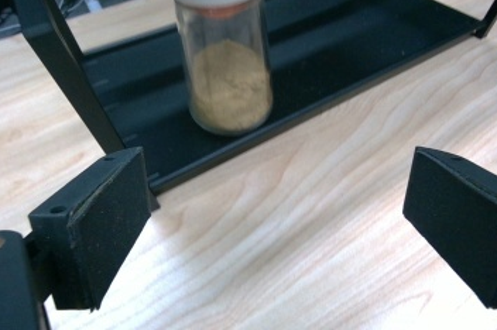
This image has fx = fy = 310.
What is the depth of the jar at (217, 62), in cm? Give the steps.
Real size ~ 5.1 cm
Opposite edges: (185, 65), (266, 58)
Apparent size = sqrt((266 - 185)**2 + (65 - 58)**2) = 81 px
Distance from the camera = focal length * real size / apparent size = 310 * 5.1 / 81 = 19.5 cm
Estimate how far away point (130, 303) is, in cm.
16.5
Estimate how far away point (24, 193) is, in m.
0.21
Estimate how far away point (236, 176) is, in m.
0.21
